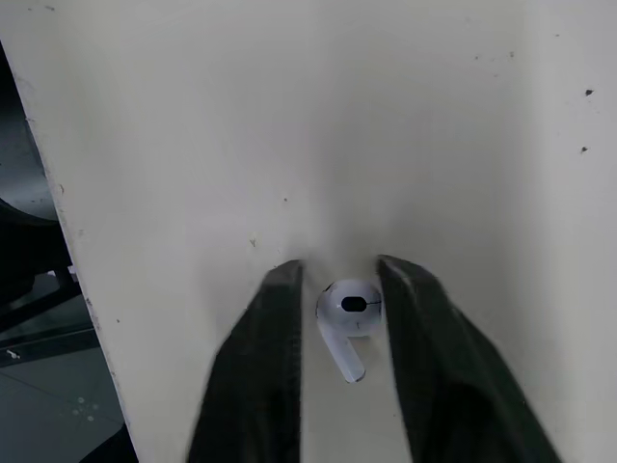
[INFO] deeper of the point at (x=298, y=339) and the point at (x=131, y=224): point at (x=131, y=224)
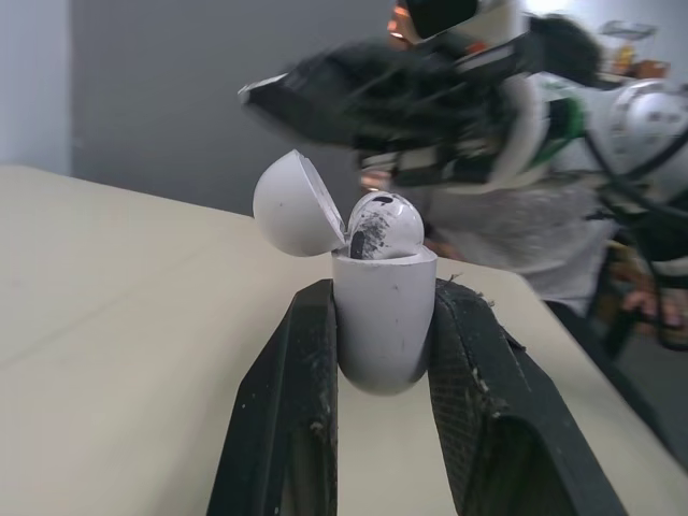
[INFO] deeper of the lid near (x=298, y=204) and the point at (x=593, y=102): point at (x=593, y=102)
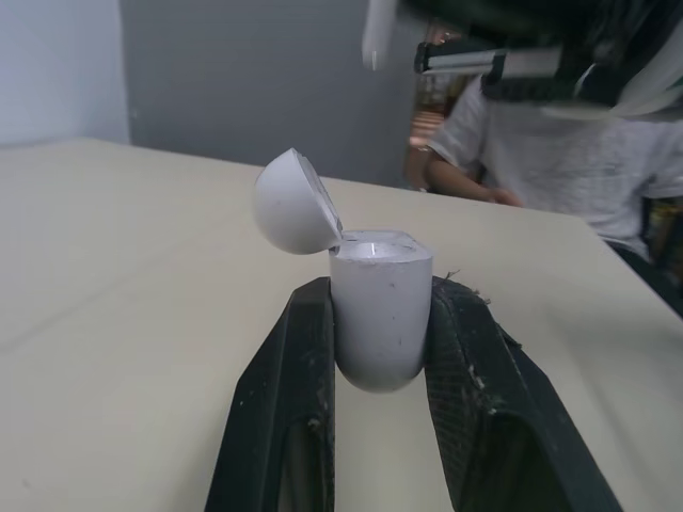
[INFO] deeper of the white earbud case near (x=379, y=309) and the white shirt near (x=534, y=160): white shirt
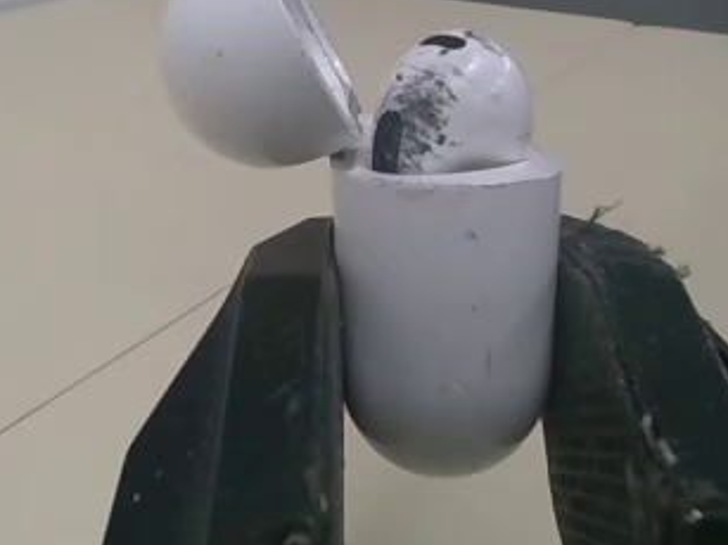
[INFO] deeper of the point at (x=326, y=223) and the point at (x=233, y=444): point at (x=326, y=223)
